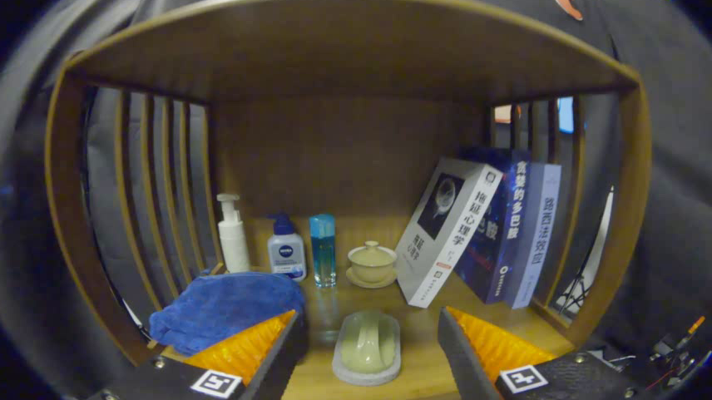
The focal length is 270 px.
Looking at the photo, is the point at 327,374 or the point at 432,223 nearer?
the point at 327,374

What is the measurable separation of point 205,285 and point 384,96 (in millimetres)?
451

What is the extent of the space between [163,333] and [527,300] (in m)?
0.489

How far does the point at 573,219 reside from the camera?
0.272m

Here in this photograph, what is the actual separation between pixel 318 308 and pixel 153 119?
0.376m

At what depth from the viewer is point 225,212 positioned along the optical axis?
1.343 ft

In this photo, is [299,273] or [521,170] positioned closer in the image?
[521,170]

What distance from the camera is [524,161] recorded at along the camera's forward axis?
31.0 cm

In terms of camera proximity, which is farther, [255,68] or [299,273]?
[299,273]

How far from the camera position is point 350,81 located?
366mm

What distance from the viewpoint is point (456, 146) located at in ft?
1.620

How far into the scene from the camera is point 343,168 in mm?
487

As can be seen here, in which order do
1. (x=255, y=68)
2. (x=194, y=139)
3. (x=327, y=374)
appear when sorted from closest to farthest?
(x=327, y=374) < (x=255, y=68) < (x=194, y=139)

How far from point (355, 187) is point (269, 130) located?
19.8cm

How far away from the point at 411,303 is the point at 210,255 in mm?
354

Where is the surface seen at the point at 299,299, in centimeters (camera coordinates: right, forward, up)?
(-7.4, 32.6, -14.7)

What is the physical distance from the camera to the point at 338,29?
187mm

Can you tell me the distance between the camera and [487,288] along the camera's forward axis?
356 mm

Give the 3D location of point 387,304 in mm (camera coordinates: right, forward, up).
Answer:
(45, 374, -177)

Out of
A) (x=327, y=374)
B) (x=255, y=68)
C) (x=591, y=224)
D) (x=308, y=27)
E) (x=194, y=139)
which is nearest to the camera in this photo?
(x=308, y=27)

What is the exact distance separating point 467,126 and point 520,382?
1.698 ft

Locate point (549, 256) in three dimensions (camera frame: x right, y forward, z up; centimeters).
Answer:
(27.5, 31.0, -9.0)

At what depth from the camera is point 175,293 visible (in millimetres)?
307
